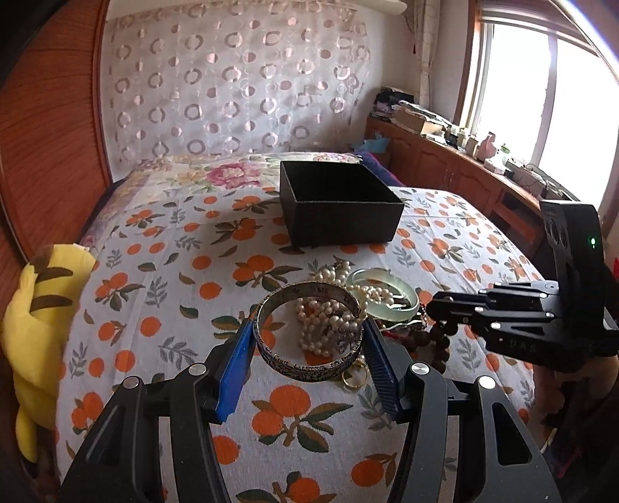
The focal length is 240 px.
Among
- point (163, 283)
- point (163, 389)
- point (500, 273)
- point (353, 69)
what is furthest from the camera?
point (353, 69)

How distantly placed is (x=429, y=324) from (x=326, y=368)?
148mm

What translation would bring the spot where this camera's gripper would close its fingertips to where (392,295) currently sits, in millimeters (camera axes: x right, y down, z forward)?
(73, -7, 69)

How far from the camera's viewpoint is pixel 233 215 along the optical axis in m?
0.300

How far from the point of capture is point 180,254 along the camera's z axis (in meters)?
0.236

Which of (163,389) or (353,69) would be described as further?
(353,69)

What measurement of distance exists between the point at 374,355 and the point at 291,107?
216.8cm

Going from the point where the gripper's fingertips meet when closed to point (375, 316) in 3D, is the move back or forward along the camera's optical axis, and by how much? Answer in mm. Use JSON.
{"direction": "forward", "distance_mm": 47}

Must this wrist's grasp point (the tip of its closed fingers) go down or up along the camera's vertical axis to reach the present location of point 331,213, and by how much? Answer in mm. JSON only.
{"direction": "up", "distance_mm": 85}

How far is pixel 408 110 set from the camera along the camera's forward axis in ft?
4.795

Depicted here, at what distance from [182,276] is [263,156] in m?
1.207

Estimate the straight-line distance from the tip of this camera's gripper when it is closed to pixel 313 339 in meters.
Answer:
0.051

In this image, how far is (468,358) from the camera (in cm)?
17.3

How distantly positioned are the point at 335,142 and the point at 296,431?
2.309 meters

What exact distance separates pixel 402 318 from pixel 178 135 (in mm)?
2146

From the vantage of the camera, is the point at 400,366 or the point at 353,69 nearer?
the point at 400,366

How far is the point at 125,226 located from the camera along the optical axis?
10.43 inches

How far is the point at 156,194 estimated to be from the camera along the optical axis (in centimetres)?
82.4

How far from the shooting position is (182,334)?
0.553 feet

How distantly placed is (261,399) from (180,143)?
7.032ft

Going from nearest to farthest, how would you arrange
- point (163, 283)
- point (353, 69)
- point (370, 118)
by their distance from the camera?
point (163, 283), point (353, 69), point (370, 118)

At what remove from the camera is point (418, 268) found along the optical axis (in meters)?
0.258

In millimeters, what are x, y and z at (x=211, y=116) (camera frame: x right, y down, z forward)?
(-812, -1218, 1577)

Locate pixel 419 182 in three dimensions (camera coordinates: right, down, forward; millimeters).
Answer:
(833, -606, 1581)

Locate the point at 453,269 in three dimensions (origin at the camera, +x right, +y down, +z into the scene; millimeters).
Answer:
(185, 8, 264)

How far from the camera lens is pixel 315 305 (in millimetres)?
193

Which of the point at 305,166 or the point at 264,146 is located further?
the point at 264,146
